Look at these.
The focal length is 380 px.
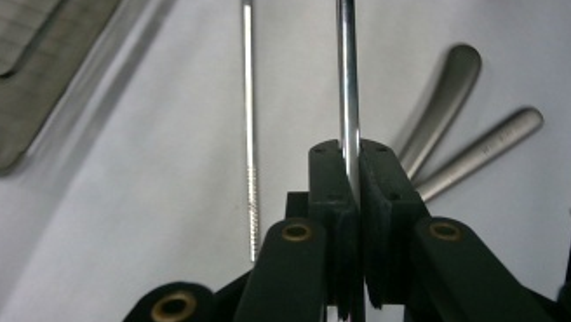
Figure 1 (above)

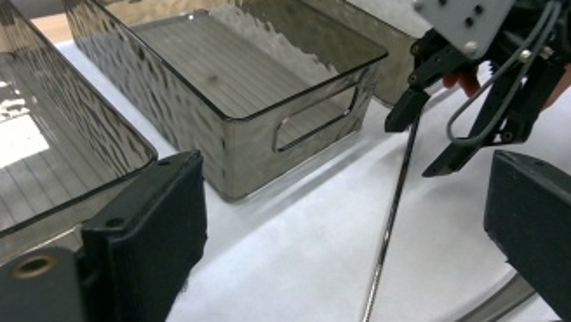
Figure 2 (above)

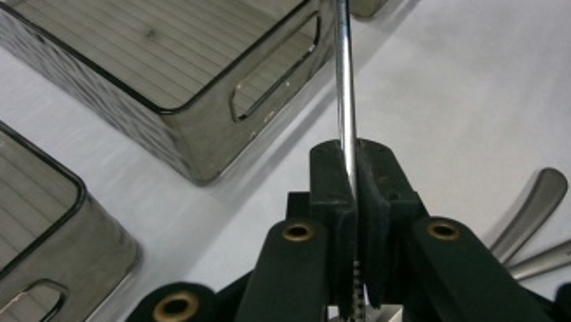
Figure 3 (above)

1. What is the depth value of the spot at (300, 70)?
Approximately 24.7 centimeters.
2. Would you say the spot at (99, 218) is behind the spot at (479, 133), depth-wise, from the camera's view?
No
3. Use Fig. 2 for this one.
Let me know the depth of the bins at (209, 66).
That's 37.2 centimeters.
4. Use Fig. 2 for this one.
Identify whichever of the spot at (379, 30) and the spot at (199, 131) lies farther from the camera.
I think the spot at (379, 30).
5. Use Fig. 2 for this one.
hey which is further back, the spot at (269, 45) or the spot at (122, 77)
My answer is the spot at (269, 45).
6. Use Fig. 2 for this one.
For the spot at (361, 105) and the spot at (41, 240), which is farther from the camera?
The spot at (361, 105), by depth.
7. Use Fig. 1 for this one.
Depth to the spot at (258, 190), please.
The depth is 17.0 centimeters.
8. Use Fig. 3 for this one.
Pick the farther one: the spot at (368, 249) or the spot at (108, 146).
The spot at (108, 146) lies farther out.
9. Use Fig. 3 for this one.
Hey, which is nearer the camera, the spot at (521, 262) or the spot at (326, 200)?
Should be the spot at (326, 200).
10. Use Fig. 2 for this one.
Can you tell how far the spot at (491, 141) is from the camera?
About 23.7 centimeters from the camera.
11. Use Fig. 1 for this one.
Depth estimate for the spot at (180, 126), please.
The camera is 17.9 centimeters from the spot at (180, 126).
